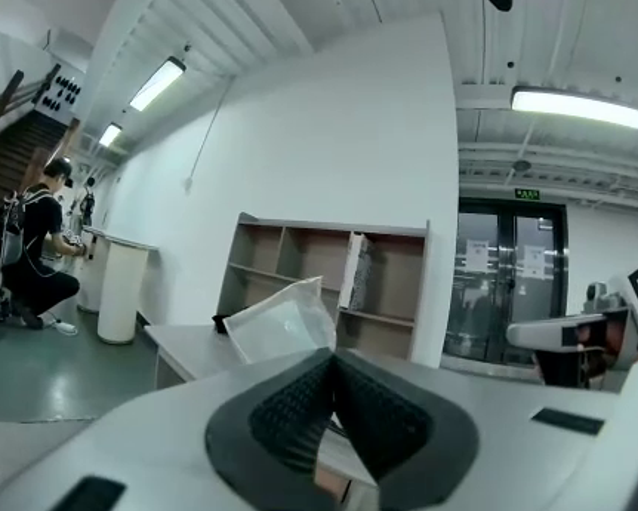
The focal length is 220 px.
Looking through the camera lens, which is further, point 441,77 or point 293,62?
point 293,62

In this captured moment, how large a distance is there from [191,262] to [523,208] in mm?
4198

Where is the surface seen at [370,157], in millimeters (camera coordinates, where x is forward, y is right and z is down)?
(966, 242, -457)

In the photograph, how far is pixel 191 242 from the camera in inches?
61.85

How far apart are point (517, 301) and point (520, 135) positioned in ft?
7.219

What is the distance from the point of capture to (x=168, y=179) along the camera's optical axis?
2065 millimetres

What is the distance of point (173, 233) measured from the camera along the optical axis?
175.0 cm

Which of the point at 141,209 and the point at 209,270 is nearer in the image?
the point at 209,270

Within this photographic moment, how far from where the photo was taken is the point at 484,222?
112.23 inches

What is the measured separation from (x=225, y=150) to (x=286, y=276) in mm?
1259

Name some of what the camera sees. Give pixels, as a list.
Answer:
- small clear bag (279, 317)

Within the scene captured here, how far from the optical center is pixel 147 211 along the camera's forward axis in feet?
7.222

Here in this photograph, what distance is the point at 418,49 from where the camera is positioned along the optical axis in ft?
3.046

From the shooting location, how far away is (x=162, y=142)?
251.3 cm

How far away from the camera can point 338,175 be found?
1036 mm

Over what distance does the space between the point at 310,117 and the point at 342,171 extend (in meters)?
0.494

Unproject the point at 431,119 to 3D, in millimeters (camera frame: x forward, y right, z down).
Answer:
(847, 519, -624)

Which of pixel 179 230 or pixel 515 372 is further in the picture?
pixel 515 372
